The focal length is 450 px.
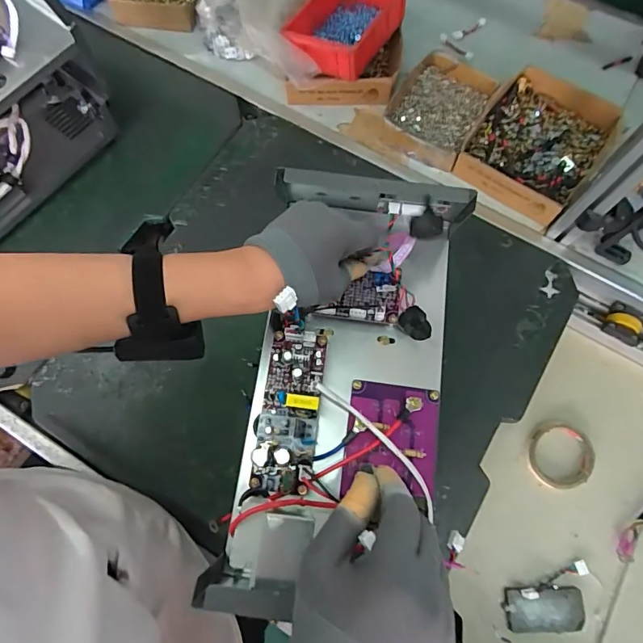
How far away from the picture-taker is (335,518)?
0.935ft

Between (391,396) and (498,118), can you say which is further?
(498,118)

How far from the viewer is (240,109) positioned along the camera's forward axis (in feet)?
2.589

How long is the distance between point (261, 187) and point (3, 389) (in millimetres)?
474

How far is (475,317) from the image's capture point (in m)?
0.666

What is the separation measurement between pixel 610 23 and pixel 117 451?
1.114 meters

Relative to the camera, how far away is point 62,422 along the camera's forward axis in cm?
60.9

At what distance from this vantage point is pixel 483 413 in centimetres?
62.2

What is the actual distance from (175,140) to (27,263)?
0.537 meters

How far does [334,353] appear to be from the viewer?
45.8 centimetres

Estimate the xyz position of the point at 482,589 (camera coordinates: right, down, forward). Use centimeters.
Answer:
(22.2, 36.9, 61.7)

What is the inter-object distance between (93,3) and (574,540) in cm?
122.1

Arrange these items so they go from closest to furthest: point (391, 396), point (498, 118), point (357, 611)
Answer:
point (357, 611)
point (391, 396)
point (498, 118)

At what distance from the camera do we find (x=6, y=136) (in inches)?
24.82

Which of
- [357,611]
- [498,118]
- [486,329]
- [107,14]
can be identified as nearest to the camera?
[357,611]

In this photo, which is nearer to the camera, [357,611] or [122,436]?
[357,611]

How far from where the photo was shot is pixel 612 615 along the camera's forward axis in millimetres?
618

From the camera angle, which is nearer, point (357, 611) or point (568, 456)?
point (357, 611)

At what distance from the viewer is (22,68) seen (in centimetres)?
57.8

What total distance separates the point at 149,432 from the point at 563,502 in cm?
60.1

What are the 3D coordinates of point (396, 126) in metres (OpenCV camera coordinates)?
(0.121, -0.316, 0.726)

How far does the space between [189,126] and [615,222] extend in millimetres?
682

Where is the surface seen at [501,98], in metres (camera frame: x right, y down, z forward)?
(0.298, -0.371, 0.744)
